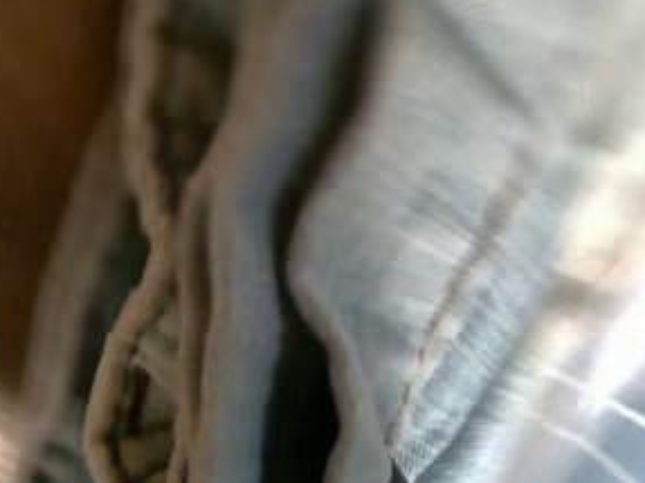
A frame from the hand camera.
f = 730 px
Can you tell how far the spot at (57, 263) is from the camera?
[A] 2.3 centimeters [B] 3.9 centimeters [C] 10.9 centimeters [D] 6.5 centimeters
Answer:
[C]
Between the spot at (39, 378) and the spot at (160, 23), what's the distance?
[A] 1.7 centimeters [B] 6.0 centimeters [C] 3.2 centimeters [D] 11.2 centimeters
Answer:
[B]
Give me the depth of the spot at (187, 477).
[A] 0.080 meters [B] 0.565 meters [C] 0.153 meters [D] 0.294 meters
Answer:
[A]
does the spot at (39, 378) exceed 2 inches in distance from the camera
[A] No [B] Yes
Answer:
[B]
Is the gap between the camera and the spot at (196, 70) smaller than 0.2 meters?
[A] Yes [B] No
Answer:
[A]
